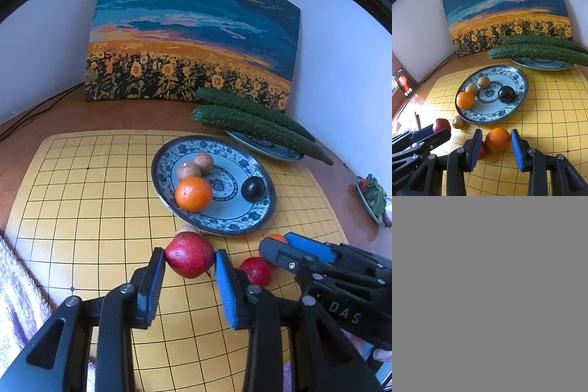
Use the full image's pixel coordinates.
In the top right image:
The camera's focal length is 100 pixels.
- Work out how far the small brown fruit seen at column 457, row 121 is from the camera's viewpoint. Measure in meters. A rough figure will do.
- 0.16 m
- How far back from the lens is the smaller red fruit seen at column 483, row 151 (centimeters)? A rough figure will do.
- 12 cm
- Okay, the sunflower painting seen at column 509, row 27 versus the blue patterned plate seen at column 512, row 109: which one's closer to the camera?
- the blue patterned plate
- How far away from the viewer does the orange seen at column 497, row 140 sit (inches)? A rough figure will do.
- 4 in
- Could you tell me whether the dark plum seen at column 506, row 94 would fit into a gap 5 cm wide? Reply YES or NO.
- YES
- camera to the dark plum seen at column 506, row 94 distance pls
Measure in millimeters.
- 153 mm
